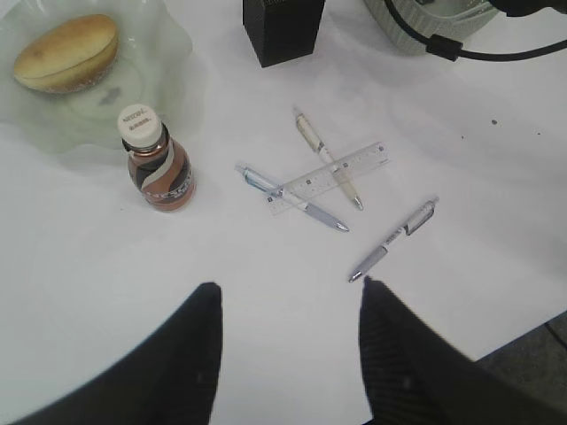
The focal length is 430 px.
Slicing the image top to bottom at a point between the ruler at (353, 166) and the grey pen at (254, 179), would the ruler at (353, 166) be in the right or left half? right
If the ruler at (353, 166) rolls and bumps the grey pen at (254, 179), does the grey pen at (254, 179) get pushed left or right as the camera sees it? left
